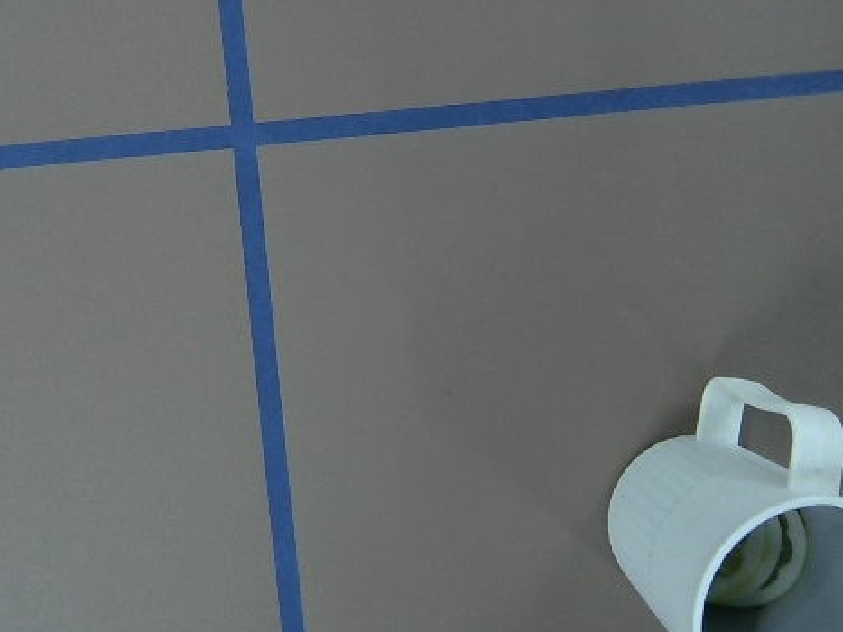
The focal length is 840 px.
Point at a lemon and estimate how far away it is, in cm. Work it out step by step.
Location: (757, 562)
Edge pixels: (725, 606), (804, 527)
Apparent size = √((804 − 725)² + (606 − 527)²) = 112 px
Physical size ≈ 4.6 cm
Distance = focal length × physical size / apparent size = 840 × 4.6 / 112 = 34.5 cm
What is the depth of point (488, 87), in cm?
36.3
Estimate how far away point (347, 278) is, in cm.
36.2
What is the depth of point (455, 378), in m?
0.365
